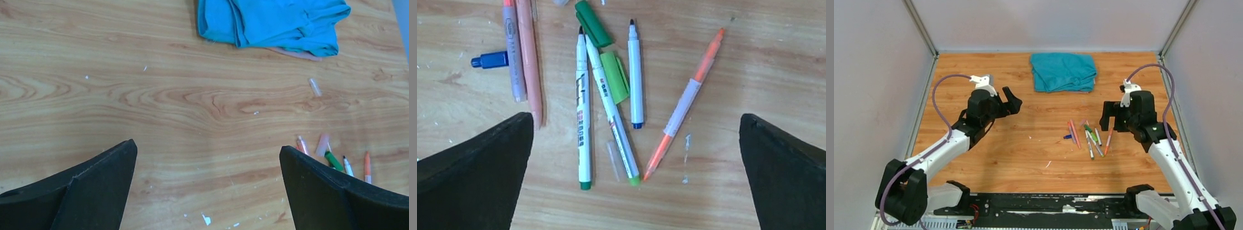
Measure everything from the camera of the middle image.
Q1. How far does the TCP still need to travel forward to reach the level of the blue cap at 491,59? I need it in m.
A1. Looks like 0.12 metres.

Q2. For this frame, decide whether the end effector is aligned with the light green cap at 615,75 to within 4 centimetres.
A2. Nope.

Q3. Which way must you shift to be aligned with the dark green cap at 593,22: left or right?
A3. Left for the dark green cap at 593,22.

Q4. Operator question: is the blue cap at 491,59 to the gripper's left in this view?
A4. Yep.

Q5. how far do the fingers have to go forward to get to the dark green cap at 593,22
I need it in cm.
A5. 13 centimetres.

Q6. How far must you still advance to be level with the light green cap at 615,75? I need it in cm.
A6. I'd say 10 centimetres.

